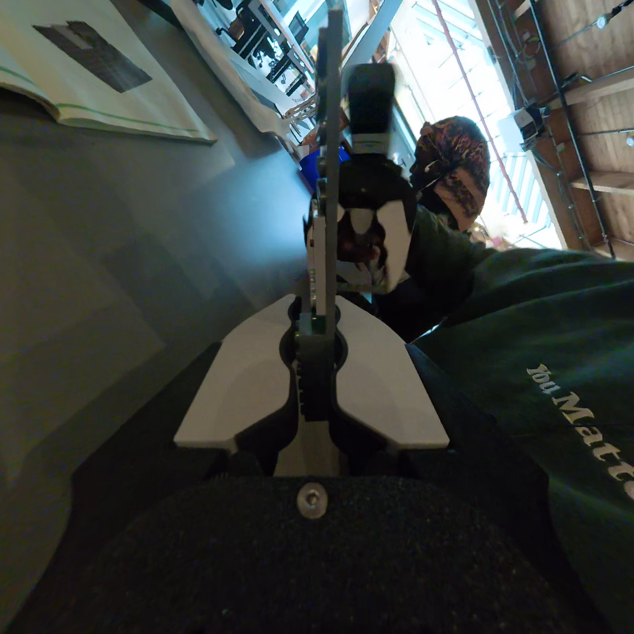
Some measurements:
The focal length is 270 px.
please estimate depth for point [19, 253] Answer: 12.0 centimeters
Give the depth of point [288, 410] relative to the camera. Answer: 7.1 centimeters
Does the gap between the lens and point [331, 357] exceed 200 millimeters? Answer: no
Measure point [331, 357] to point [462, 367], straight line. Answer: 23.1 centimeters
